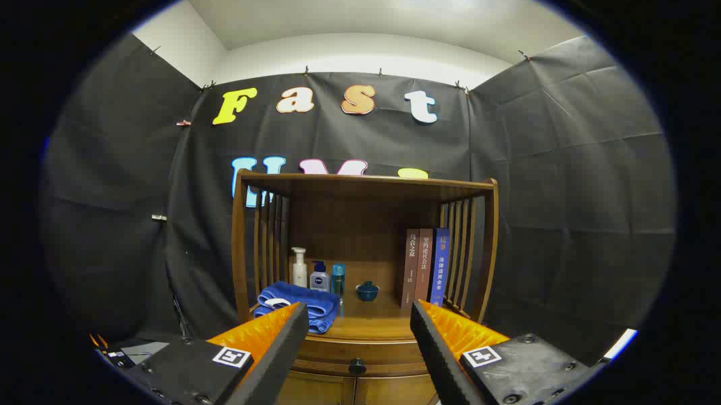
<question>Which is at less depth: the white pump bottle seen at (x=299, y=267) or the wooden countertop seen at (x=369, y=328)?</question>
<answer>The wooden countertop</answer>
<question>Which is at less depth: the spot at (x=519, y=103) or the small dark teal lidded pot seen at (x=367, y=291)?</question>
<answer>The small dark teal lidded pot seen at (x=367, y=291)</answer>
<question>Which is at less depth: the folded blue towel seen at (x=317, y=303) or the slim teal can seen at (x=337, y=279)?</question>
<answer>The folded blue towel</answer>
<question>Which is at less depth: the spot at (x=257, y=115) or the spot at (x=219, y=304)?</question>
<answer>The spot at (x=219, y=304)</answer>
